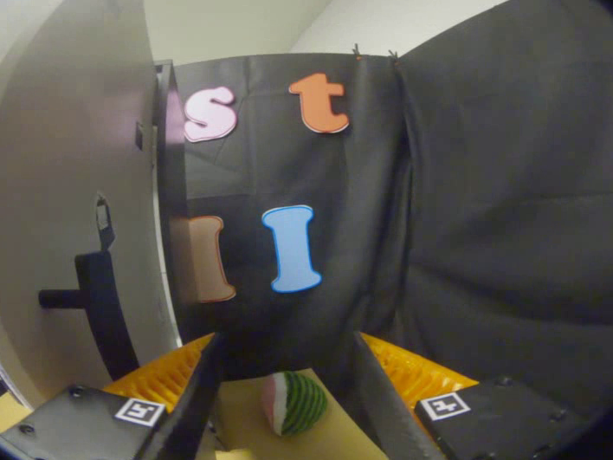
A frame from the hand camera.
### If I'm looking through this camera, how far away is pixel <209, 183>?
Maybe 87.0 cm.

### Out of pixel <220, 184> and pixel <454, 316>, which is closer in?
Pixel <454, 316> is closest.

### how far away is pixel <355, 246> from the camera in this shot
Looks like 90.1 cm.

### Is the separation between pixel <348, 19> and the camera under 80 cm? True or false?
False

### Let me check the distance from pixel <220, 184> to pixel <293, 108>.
Close to 39.2 cm.

